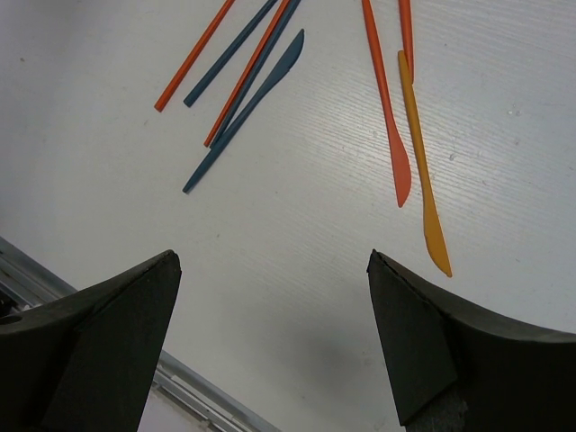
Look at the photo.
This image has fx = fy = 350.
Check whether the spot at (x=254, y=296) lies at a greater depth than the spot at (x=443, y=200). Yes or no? Yes
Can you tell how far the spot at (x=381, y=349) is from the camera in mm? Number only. 297
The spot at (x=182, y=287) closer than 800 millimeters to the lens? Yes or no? Yes
